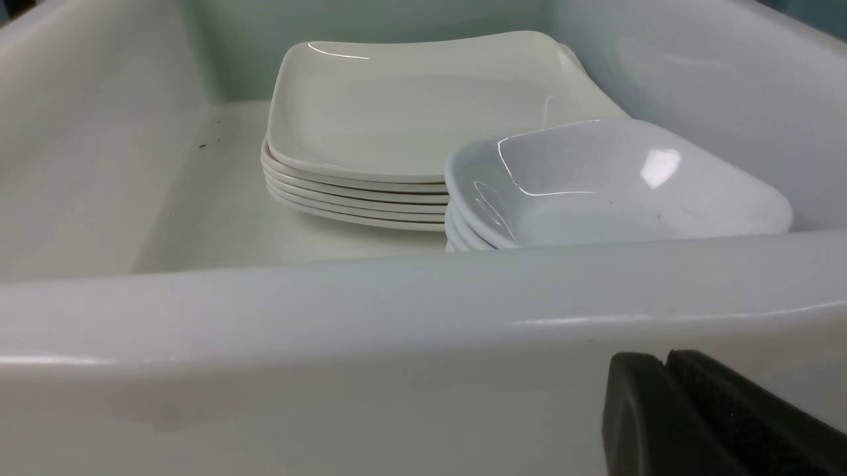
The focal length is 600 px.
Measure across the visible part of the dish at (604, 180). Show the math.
Actual size ≈ 12.9 cm
Edge pixels: (448, 189), (747, 173)
Size in the image = √((747 - 448)² + (189 - 173)²) = 299 px
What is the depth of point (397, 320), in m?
0.13
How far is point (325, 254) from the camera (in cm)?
38.5
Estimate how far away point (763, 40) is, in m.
0.30
